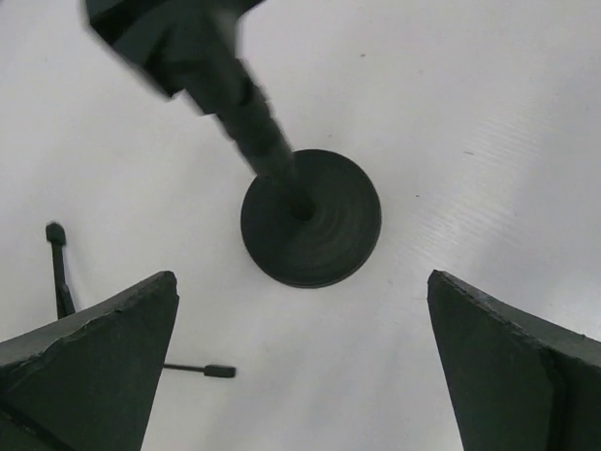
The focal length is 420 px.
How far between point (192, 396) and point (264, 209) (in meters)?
0.152

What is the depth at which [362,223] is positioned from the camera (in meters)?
0.311

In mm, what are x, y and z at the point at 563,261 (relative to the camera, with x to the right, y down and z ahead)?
(180, 25, 282)

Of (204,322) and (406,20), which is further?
(406,20)

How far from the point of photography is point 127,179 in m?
0.388

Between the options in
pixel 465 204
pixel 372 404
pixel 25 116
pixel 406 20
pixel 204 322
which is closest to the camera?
pixel 372 404

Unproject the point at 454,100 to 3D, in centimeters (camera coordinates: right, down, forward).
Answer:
(12.2, -9.9, 33.2)

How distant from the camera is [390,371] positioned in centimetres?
29.1

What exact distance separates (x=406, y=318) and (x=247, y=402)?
131mm

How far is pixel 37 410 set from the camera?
7.2cm

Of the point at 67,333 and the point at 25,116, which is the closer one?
the point at 67,333

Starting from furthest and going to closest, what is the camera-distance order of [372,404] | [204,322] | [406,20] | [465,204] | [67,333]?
[406,20] > [204,322] > [465,204] > [372,404] > [67,333]

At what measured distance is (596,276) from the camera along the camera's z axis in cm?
27.5

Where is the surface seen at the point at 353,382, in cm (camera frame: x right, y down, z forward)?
(3.7, 11.1, 29.5)

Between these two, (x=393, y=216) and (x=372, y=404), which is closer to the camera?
(x=372, y=404)

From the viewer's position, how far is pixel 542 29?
32.9cm

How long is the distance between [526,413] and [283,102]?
0.327 m

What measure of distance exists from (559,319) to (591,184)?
0.099 metres

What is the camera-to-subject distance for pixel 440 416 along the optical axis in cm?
27.6

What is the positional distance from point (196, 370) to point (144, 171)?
184 mm

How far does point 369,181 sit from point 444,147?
0.064m

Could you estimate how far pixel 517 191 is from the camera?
0.990 feet

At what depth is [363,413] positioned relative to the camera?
28.8 cm
